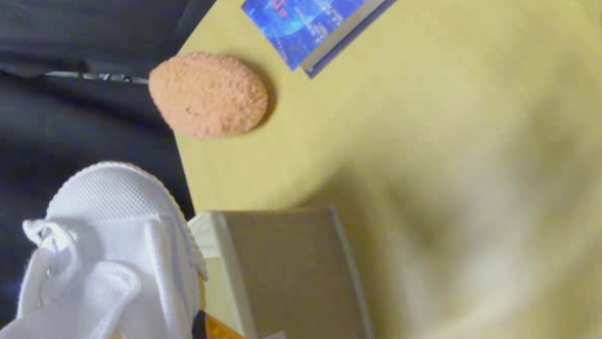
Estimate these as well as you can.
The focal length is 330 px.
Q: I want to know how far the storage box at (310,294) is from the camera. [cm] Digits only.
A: 27.4
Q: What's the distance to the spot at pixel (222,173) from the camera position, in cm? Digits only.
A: 50.2
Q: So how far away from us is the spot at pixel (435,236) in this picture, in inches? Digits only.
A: 11.7
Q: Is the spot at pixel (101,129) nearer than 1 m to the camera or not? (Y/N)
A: Y
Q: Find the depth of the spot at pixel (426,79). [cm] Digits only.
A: 31.2
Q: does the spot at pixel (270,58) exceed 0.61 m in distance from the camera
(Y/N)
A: N
